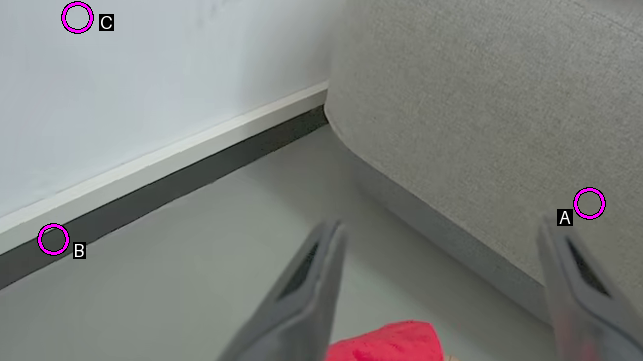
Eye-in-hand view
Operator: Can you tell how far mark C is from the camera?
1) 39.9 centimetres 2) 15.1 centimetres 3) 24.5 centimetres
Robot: 1) 39.9 centimetres
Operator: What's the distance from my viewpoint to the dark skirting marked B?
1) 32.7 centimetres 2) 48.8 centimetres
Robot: 2) 48.8 centimetres
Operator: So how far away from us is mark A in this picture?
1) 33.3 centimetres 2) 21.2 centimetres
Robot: 1) 33.3 centimetres
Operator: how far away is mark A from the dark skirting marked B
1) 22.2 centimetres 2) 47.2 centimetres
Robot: 2) 47.2 centimetres
